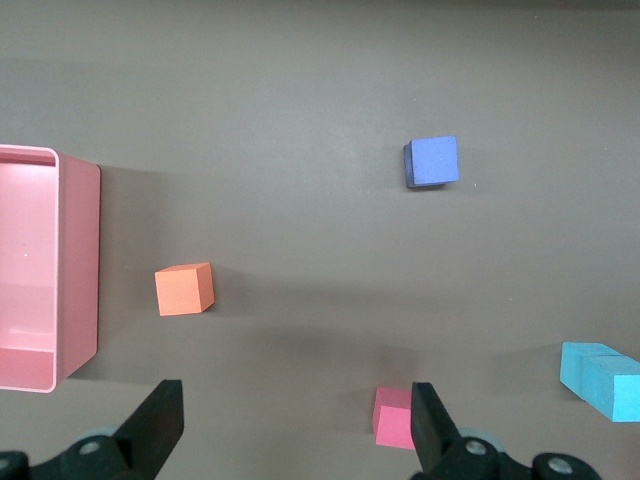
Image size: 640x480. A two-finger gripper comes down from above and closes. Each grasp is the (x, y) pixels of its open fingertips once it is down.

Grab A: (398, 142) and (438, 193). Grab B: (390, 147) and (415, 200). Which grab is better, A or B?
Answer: A

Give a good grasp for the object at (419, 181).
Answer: [[425, 130], [433, 195]]

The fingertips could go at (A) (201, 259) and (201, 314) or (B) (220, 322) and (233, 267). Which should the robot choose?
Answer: A

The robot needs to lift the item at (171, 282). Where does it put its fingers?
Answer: [[181, 316], [192, 258]]

